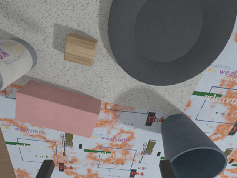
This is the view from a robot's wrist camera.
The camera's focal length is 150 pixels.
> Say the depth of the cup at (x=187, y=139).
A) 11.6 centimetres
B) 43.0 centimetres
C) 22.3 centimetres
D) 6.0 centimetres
C)
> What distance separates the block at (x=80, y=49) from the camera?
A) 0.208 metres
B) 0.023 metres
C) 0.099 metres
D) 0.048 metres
A)
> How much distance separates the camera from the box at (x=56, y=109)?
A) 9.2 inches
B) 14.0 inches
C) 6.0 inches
A)
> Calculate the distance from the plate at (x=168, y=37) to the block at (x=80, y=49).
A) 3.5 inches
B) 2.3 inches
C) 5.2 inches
C)
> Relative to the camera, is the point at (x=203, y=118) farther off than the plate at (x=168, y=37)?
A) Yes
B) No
A)
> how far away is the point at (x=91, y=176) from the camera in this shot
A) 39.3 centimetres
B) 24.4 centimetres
A)
